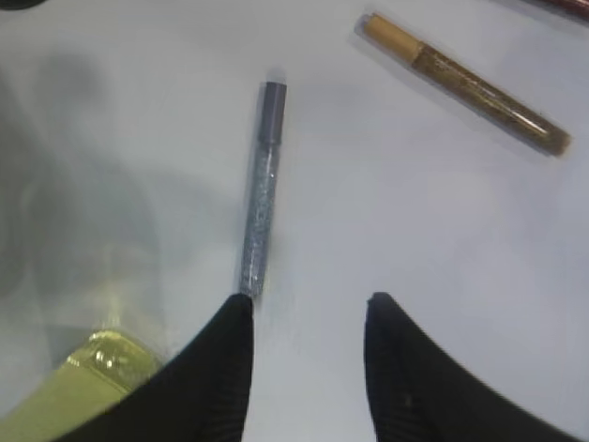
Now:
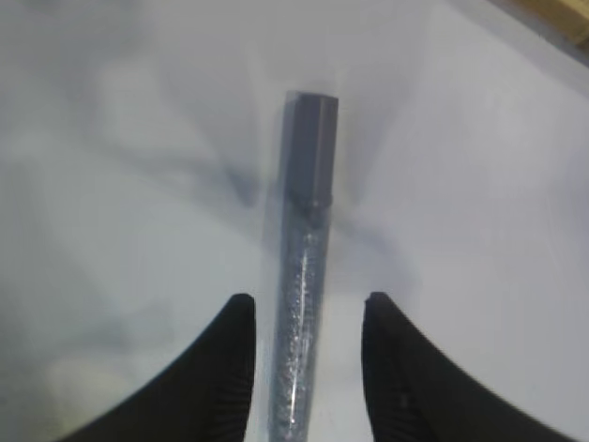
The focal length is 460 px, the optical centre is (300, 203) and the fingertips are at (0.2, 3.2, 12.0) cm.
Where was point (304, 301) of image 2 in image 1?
[263, 196]
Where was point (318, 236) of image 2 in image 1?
[273, 158]
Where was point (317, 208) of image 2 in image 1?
[273, 144]
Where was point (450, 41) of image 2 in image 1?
[349, 57]
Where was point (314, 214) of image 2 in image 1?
[271, 147]
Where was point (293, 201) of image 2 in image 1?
[260, 141]
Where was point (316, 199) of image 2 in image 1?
[272, 138]
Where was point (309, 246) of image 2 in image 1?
[267, 164]
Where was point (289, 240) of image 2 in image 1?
[256, 162]
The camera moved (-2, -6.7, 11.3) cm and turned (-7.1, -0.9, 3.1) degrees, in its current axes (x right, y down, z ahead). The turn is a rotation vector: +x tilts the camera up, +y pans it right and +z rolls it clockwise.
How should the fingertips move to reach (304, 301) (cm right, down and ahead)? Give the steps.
Match in image 1: (263, 196)
Lens distortion: small
Without the rotation = (263, 196) rotated by (7.1, 0.9, -3.1) degrees = (268, 140)
Disparity in y = 140 - 301 = -161 px
Pixels from centre = 140 - 203 = -63 px
Depth = (focal length * move down - pixels from centre * move ahead) / disparity = (460 * (-6.7) - (-63) * 11.3) / (-161) = (-3082 - (-711.9)) / (-161) = -2370.1 / (-161) = 14.7 cm
Right of the camera = (x - centre x) * depth / focal length = (304 - 300) * 14.7 / 460 = 0.1 cm
Down from the camera = (y - centre y) * depth / focal length = (301 - 203) * 14.7 / 460 = 3.1 cm
Offset = (right, down, depth) - fingertips = (0.1, 3.1, 14.7) - (0.2, 3.2, 12.0) = (-0.1, -0.1, 2.7) cm
Between the fingers? no
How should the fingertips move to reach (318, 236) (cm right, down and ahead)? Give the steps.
Match in image 1: (273, 158)
Lens distortion: small
Without the rotation = (273, 158) rotated by (7.1, 0.9, -3.1) degrees = (276, 101)
Disparity in y = 101 - 236 = -135 px
Pixels from centre = 101 - 203 = -102 px
Depth = (focal length * move down - pixels from centre * move ahead) / disparity = (460 * (-6.7) - (-102) * 11.3) / (-135) = (-3082 - (-1152.6)) / (-135) = -1929.4 / (-135) = 14.3 cm
Right of the camera = (x - centre x) * depth / focal length = (318 - 300) * 14.3 / 460 = 0.6 cm
Down from the camera = (y - centre y) * depth / focal length = (236 - 203) * 14.3 / 460 = 1.0 cm
Offset = (right, down, depth) - fingertips = (0.6, 1.0, 14.3) - (0.2, 3.2, 12.0) = (0.4, -2.2, 2.3) cm
Between the fingers? no
